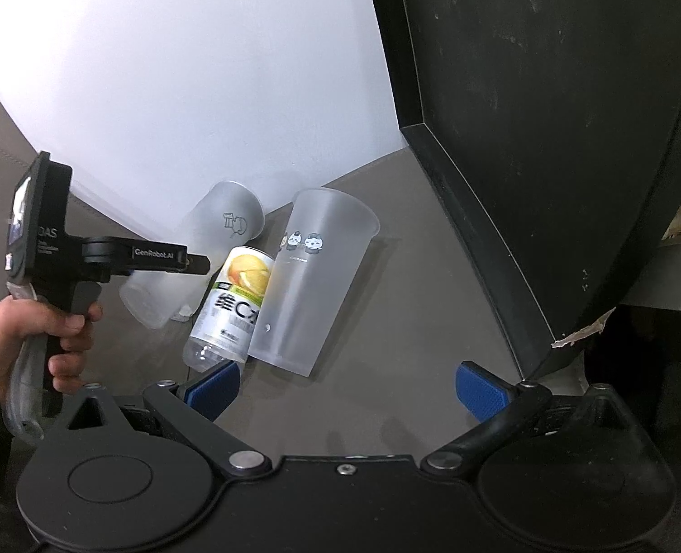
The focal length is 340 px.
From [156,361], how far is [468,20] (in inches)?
18.30

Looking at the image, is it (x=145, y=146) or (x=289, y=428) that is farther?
(x=145, y=146)

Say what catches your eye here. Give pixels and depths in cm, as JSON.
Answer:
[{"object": "bottle", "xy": [233, 304], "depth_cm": 28.9}]

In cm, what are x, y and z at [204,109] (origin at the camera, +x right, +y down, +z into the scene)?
(-16.6, -20.6, 35.1)

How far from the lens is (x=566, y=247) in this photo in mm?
164

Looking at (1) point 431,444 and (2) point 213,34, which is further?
(2) point 213,34

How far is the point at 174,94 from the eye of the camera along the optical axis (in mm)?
328

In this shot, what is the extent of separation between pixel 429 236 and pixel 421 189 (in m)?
0.068

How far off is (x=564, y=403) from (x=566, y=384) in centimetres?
14.5

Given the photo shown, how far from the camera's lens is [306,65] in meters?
0.329

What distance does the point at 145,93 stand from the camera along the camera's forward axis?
12.49 inches

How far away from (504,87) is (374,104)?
8.94 inches

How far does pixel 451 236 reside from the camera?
0.300 metres

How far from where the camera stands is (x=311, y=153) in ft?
1.381

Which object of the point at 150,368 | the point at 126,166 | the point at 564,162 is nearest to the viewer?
the point at 564,162

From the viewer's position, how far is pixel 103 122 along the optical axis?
1.075 feet

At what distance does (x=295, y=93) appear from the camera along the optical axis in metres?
0.356

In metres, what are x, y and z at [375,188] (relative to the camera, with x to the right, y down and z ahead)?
(0.040, -0.101, 0.377)
